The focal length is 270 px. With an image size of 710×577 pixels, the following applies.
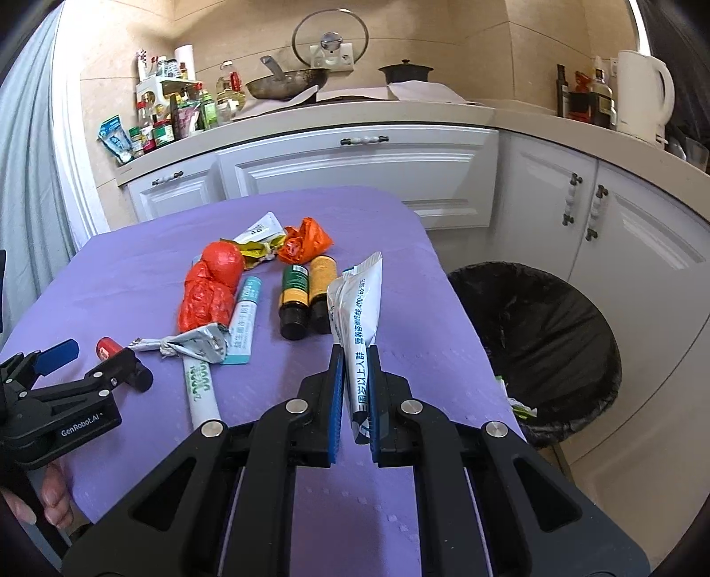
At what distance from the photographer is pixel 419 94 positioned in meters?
0.666

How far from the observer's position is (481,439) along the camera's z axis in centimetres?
6.3

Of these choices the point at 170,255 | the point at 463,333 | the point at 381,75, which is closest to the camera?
the point at 463,333

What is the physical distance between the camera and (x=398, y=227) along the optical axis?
321 millimetres

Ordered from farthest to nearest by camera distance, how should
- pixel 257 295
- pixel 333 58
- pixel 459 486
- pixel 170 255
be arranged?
pixel 333 58
pixel 170 255
pixel 257 295
pixel 459 486

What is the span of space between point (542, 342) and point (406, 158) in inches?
21.68

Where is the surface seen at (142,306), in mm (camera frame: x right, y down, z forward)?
(-238, 22, 236)

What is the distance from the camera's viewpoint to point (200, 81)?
83.5 centimetres

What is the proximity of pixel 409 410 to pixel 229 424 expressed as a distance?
0.116 metres

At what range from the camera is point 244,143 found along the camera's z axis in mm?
619

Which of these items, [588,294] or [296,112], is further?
[296,112]

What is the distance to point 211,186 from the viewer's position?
2.229 ft

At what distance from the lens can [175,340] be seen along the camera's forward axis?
17.0 centimetres

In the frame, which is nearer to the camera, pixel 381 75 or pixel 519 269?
pixel 519 269

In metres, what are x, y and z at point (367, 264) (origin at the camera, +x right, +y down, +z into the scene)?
(0.006, -0.012, 0.150)

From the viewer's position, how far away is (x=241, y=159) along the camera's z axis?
24.05 inches

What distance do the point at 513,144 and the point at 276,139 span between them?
638 mm

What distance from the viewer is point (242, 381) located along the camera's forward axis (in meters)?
0.160

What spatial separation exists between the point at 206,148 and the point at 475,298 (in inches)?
29.73

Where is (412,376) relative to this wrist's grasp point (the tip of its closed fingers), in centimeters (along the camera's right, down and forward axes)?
(3.2, 1.7, 2.5)

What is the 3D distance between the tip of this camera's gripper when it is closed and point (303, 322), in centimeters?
6.7

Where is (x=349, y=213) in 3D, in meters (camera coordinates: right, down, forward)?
(-0.009, -0.103, 0.376)

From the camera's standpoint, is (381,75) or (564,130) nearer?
(564,130)

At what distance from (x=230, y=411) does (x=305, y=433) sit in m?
0.099

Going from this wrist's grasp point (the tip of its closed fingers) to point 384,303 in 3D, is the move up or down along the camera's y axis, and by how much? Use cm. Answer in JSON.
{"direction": "up", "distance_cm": 2.3}

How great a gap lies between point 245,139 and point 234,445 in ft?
2.453

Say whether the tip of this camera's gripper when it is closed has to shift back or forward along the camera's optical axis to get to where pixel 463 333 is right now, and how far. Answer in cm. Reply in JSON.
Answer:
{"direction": "forward", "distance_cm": 4.8}
